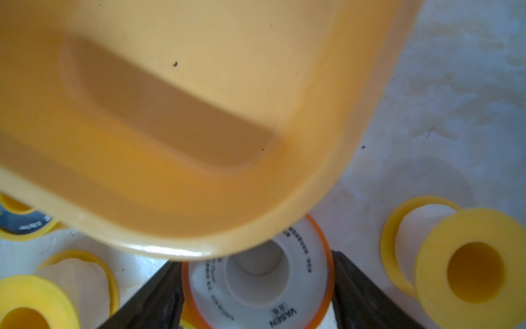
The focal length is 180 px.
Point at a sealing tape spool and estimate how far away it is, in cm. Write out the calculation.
Pixel: (289, 302)
Opposite edges: (191, 318), (333, 262)
Apparent span = √((333 − 191)² + (318 − 262)²) = 153 px
Real span ≈ 6.2 cm
Depth = focal length × real span ÷ apparent span = 180 × 6.2 ÷ 153 = 7.3 cm
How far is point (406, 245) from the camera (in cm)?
9.6
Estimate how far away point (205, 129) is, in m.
0.113
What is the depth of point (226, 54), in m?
0.114
